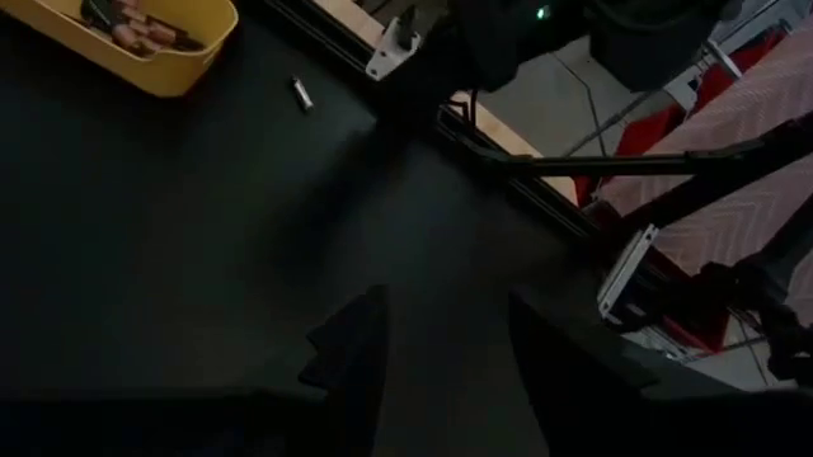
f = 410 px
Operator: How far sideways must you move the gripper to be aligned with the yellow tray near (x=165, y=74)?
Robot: 19.7 centimetres left, approximately.
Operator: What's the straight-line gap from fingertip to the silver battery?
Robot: I estimate 37.9 centimetres.
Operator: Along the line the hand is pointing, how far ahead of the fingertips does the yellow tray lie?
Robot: Approximately 23.6 centimetres.
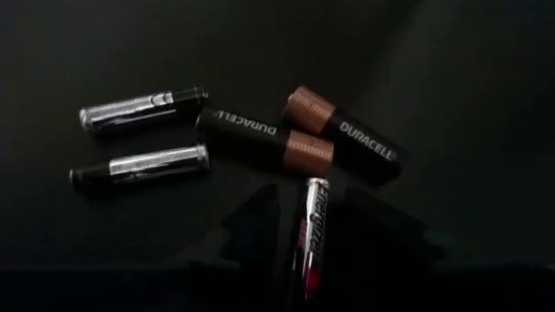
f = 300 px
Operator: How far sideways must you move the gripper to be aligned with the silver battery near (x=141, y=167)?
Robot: 5.3 centimetres left, approximately.
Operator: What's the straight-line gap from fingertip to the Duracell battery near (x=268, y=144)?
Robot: I estimate 2.7 centimetres.
